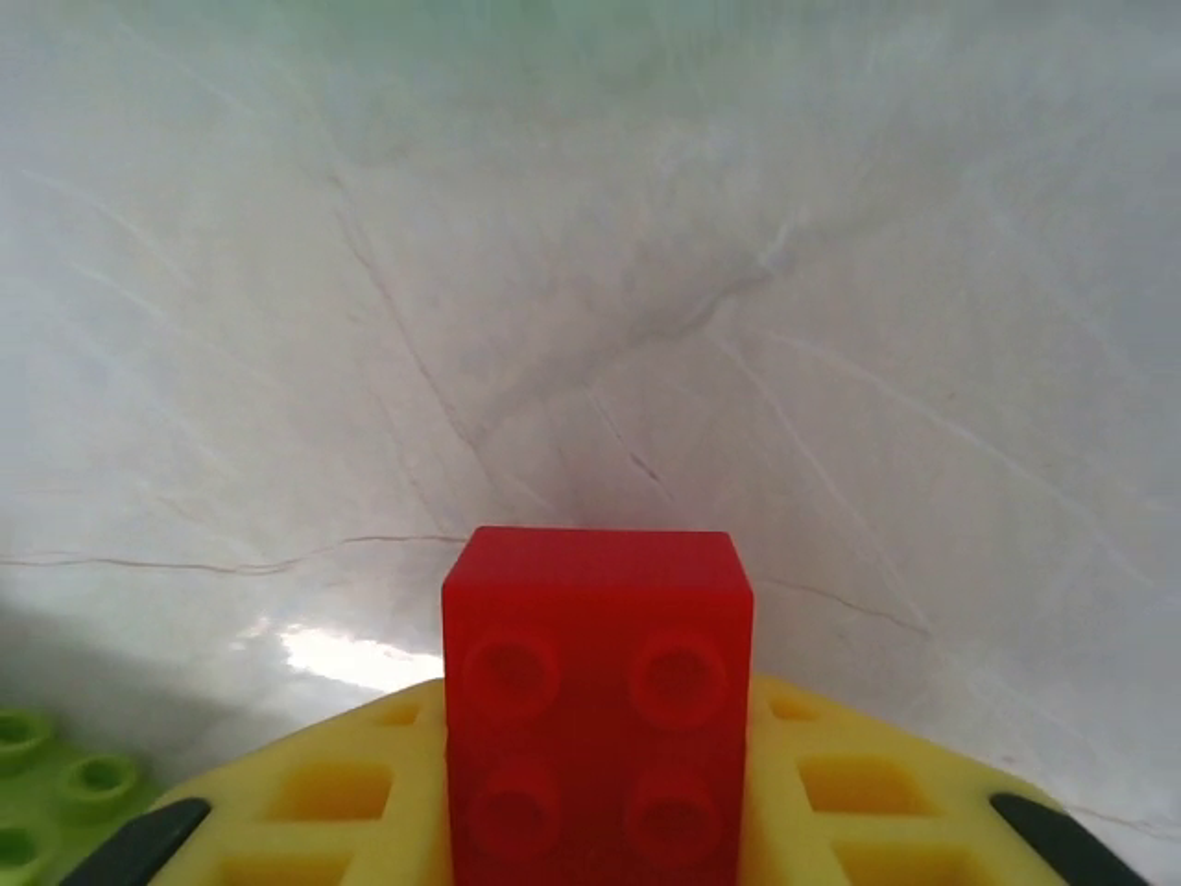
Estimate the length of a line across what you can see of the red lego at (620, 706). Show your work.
Actual size ≈ 2.9 cm
Opposite edges: (447, 706), (746, 706)
Size in the image = 746 − 447 = 299 px
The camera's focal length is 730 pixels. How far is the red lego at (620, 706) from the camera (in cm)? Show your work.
Depth = focal length × actual size ÷ size in the image = 730 × 2.9 ÷ 299 = 7.1 cm
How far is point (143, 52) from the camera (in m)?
0.10
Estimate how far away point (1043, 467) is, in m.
0.10
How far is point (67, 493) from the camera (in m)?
0.11
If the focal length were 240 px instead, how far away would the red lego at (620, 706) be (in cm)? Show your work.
Depth = focal length × actual size ÷ size in the image = 240 × 2.9 ÷ 299 = 2.3 cm
